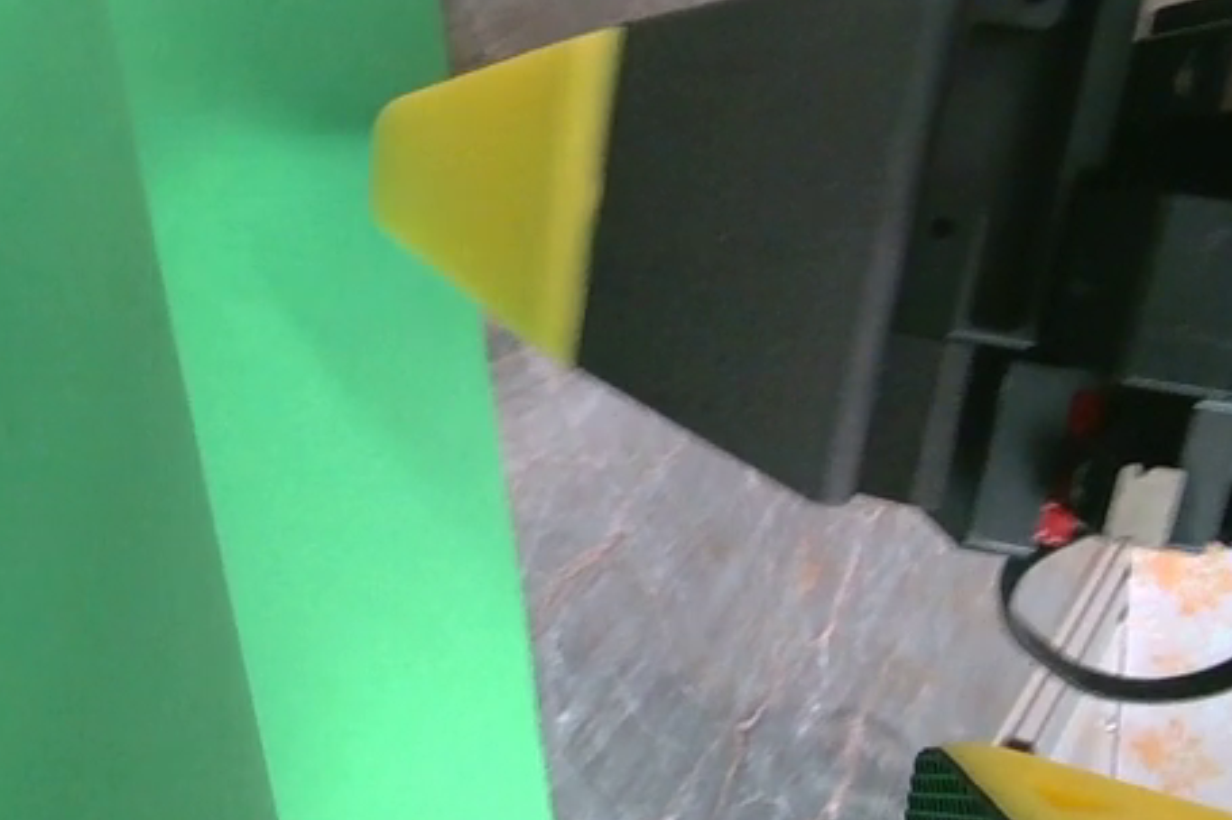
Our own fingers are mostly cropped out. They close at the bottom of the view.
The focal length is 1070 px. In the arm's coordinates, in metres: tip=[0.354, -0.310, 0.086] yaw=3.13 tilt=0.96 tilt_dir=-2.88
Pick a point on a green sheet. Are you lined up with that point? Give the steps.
Green sheet: at (17, 732)
Where the gripper would land if lowered straight down: (147, 603)
Offset right in the picture ≈ -0.018 m
Offset up in the picture ≈ -0.009 m
Picture right, in the arm's axes = (cos(yaw), sin(yaw)) = (cos(3.13), sin(3.13)) = (-1.000, 0.012)
Picture up, in the arm's axes = (-sin(yaw), cos(yaw)) = (-0.012, -1.000)
Move = offset right × picture right + offset up × picture up = -0.018 × (-1.000, 0.012) + (-0.009) × (-0.012, -1.000) = (0.018, 0.009) m
New position = tip + move = (0.354, -0.310) + (0.018, 0.009) = (0.372, -0.301) m
Length of the move = √(0.018² + 0.009²) = 0.02012 m
Lined up (within 0.02 m)? 0.02012 ≥ 0.02, so no
